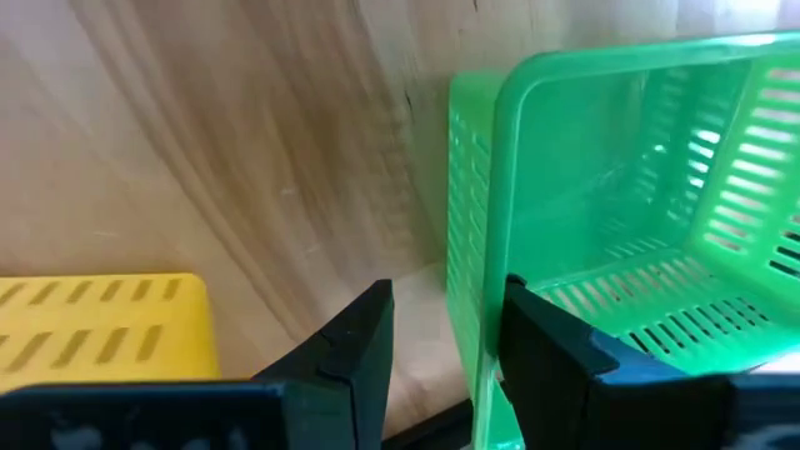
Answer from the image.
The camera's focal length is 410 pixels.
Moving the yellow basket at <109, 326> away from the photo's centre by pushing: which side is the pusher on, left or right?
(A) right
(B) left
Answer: (A) right
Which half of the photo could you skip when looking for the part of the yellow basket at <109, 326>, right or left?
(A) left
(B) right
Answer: (B) right
